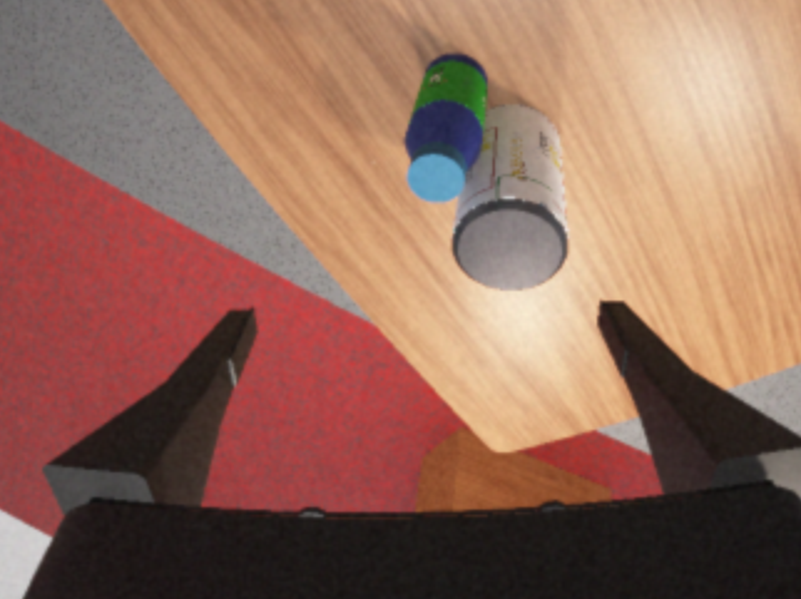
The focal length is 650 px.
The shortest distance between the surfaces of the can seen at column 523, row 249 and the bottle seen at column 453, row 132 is 0.6 cm.
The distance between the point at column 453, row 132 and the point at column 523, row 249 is 7.5 cm.
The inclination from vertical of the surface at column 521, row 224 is 89°.
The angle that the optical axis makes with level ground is 45°.
